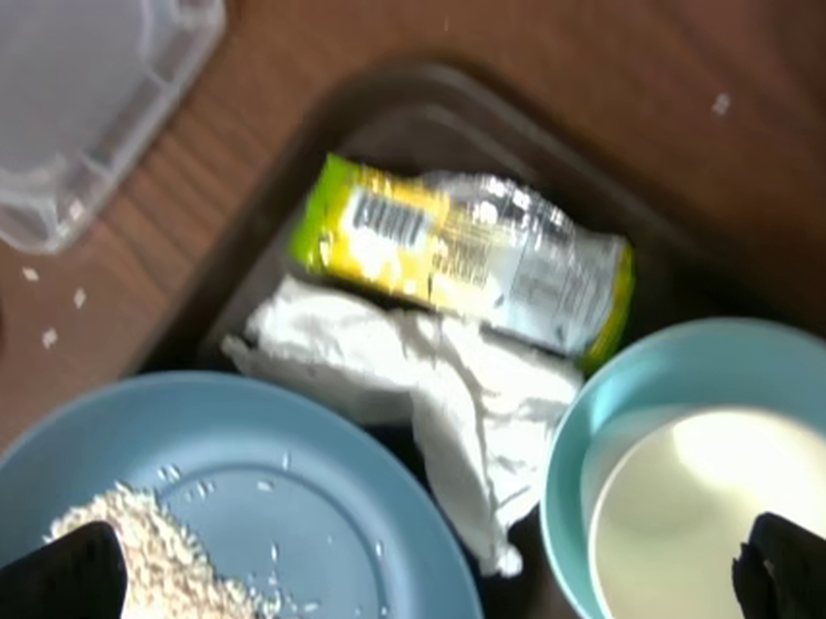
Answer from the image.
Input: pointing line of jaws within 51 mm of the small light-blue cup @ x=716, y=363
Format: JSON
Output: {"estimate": false}
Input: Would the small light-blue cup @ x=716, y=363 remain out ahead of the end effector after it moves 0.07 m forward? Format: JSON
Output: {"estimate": true}
